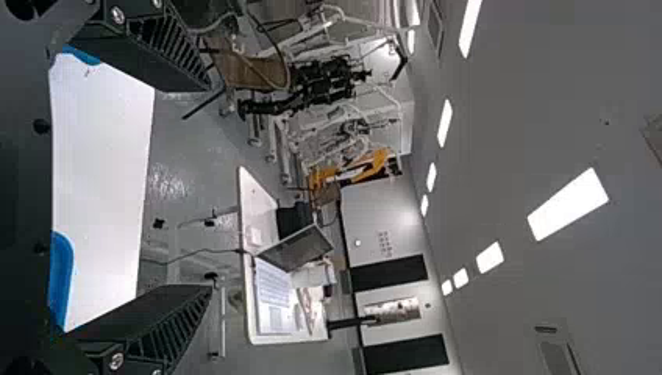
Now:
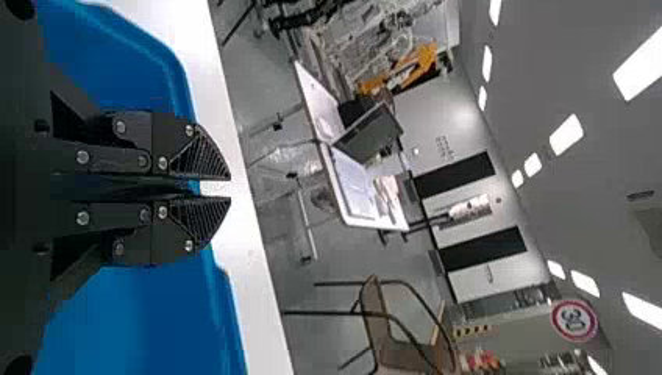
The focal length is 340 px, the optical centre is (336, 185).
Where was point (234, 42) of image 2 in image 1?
[198, 118]
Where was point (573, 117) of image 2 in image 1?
[496, 244]
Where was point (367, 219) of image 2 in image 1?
[279, 335]
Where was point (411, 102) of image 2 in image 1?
[358, 195]
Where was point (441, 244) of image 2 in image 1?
[366, 342]
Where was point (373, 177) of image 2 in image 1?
[298, 285]
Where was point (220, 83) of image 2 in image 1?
[137, 220]
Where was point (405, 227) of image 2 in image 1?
[324, 337]
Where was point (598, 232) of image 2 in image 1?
[512, 357]
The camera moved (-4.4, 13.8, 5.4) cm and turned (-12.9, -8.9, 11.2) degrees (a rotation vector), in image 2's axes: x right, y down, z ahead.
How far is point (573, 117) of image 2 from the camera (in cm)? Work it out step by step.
Same point in image 1: (496, 244)
Lens distortion: small
With the camera's turn undone = (496, 244) rotated by (12.9, 8.9, -11.2) degrees = (567, 129)
Disparity in y = 129 - 117 = 12 px
Pixels from centre = 129 - 185 = -56 px
Depth = (focal length × move down - pixels from centre × move ahead) / disparity = (340 × 13.8 - (-56) × 5.4) / 12 = (4692 - (-302.4)) / 12 = 4994.4 / 12 = 416.2 cm
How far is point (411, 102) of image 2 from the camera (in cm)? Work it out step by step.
Same point in image 1: (358, 195)
Lens distortion: small
With the camera's turn undone = (358, 195) rotated by (12.9, 8.9, -11.2) degrees = (407, 107)
Disparity in y = 107 - 102 = 5 px, too small to triangulate
Depth by eye ≈ 907.1 cm
